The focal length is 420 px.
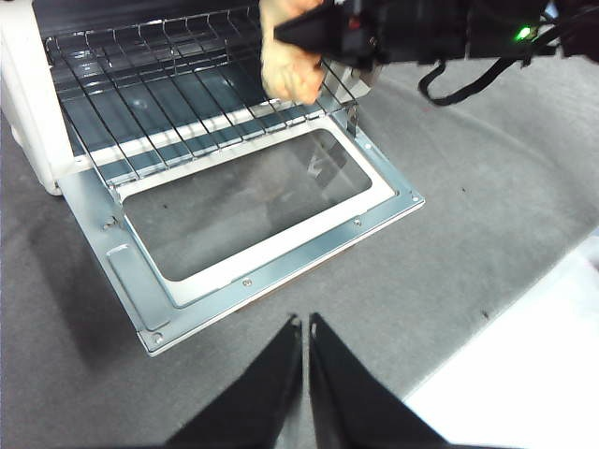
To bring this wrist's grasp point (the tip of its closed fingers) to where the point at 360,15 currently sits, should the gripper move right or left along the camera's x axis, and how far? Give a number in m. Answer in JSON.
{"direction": "right", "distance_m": 0.036}

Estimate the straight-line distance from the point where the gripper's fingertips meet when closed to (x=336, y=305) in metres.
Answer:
0.277

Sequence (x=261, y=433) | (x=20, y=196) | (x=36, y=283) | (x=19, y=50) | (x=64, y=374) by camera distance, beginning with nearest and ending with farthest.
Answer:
1. (x=261, y=433)
2. (x=19, y=50)
3. (x=64, y=374)
4. (x=36, y=283)
5. (x=20, y=196)

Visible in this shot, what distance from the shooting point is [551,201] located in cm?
55.5

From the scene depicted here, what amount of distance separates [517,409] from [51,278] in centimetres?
41.5

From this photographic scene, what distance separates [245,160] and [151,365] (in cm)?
22.6

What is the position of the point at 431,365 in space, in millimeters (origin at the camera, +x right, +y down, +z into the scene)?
(114, 128, 388)

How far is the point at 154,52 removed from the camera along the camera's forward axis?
17.70 inches

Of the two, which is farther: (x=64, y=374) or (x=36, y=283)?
(x=36, y=283)

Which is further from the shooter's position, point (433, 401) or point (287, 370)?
point (433, 401)

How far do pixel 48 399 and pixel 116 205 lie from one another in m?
0.148

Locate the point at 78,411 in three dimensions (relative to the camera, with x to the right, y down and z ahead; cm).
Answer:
(-15.9, 13.0, 29.8)

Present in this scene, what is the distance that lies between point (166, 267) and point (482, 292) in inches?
12.52

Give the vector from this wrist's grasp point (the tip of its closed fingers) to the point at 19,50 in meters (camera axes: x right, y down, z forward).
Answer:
(-0.160, -0.126, 0.112)

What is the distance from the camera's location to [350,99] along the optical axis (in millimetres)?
520

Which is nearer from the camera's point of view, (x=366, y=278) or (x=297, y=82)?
(x=297, y=82)

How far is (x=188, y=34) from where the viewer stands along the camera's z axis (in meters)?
0.463

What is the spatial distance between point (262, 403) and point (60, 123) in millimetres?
288

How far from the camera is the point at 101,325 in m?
0.331

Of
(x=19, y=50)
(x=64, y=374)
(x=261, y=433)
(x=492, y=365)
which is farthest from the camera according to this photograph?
(x=492, y=365)

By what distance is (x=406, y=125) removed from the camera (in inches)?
22.11

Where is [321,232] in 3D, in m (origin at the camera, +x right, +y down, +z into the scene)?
(0.013, 0.007, 0.383)

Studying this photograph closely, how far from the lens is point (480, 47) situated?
11.21 inches

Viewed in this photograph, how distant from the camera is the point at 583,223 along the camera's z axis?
548mm

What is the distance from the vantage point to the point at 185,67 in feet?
1.527

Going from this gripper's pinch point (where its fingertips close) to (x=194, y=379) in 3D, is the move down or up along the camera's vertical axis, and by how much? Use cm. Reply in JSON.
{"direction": "down", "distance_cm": 8.9}

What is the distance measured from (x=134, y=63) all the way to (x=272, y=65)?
0.194 metres
